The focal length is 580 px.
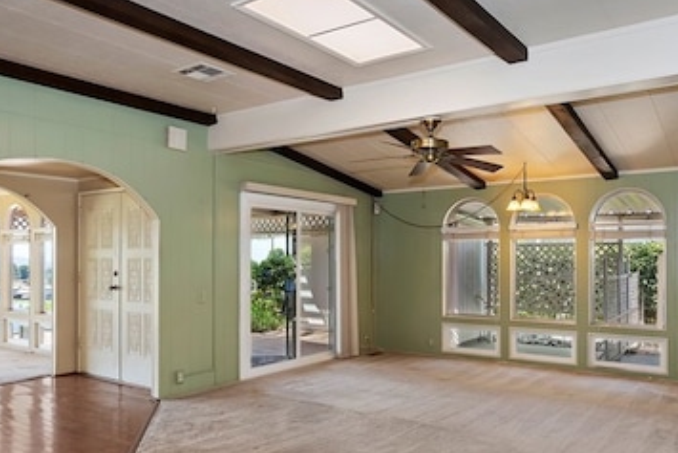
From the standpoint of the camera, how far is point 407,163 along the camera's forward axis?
749 centimetres

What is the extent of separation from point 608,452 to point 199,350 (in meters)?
4.07

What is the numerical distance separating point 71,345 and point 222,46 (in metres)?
4.89

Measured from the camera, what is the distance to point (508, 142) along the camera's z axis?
638 centimetres

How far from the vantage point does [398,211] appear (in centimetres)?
884

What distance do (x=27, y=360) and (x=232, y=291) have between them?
3.73 m

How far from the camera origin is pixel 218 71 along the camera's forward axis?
15.8 ft

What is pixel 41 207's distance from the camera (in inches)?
287

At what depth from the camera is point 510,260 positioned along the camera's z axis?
7746mm

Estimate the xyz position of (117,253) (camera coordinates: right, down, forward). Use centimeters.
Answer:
(-259, 32, 697)

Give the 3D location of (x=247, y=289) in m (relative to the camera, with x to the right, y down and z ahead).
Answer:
(-1.04, 0.73, 6.74)

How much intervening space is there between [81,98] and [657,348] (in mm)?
6948

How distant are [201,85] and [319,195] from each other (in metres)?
2.90

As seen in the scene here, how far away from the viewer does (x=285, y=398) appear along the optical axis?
5870 millimetres

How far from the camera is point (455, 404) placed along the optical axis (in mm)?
5547

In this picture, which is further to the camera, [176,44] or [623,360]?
[623,360]

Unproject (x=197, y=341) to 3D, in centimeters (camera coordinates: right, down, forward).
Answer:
(-148, 122, 622)

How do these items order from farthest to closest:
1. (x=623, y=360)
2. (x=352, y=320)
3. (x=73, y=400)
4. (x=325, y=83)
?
(x=352, y=320), (x=623, y=360), (x=73, y=400), (x=325, y=83)

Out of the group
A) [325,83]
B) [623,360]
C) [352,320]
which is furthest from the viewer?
[352,320]

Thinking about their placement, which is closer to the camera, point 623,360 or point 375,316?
point 623,360

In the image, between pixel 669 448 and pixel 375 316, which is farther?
pixel 375 316

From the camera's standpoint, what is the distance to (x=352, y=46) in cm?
418

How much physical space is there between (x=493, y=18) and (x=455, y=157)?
2062mm
